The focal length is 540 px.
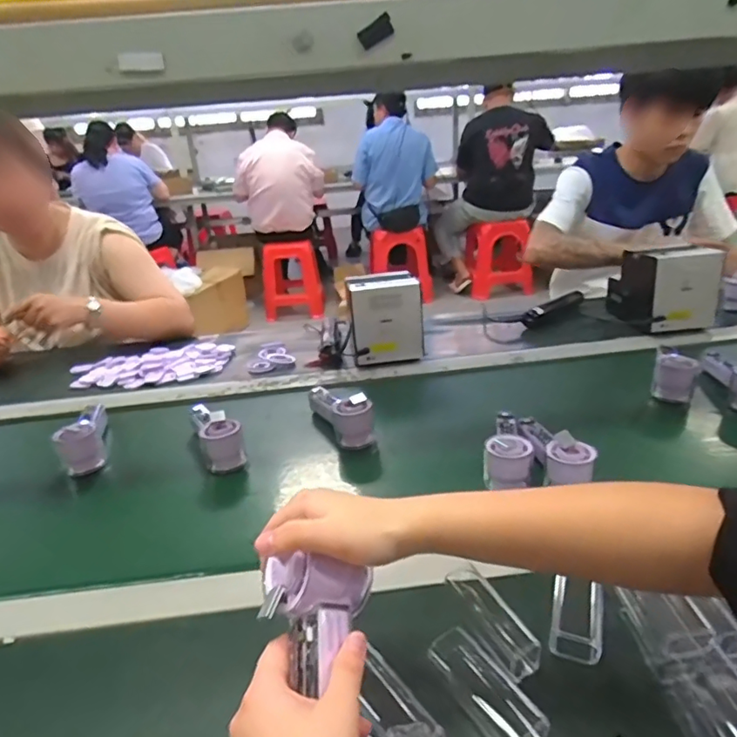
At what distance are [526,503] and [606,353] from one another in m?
0.727

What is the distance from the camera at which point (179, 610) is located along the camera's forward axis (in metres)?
0.530

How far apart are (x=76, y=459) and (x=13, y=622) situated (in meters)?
0.263

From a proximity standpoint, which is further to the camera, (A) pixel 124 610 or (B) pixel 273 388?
(B) pixel 273 388

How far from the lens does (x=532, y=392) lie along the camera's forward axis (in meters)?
0.922

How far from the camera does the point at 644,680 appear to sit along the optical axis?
441mm

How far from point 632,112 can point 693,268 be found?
17.46 inches

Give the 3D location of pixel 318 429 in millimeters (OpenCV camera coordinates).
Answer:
(-77, 95, 830)

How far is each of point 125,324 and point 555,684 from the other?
3.459ft

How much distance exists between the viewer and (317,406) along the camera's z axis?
0.846m

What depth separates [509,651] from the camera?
0.460m

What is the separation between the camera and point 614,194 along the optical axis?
1.381m

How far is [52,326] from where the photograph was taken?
1.059 metres

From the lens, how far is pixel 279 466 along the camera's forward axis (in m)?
0.755

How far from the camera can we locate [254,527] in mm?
650

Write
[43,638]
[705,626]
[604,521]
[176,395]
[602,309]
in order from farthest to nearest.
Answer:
1. [602,309]
2. [176,395]
3. [43,638]
4. [705,626]
5. [604,521]

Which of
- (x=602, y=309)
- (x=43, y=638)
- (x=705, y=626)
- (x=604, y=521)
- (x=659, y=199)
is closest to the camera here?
(x=604, y=521)

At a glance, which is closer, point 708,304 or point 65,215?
point 708,304

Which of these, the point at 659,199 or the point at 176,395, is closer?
the point at 176,395

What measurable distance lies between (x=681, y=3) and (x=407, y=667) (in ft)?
1.800

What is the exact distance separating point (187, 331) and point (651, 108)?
1150 mm

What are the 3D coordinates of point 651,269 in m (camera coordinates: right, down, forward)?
(0.532, -0.186, 1.011)

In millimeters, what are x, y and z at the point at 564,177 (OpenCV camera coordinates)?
(491, -480, 1350)
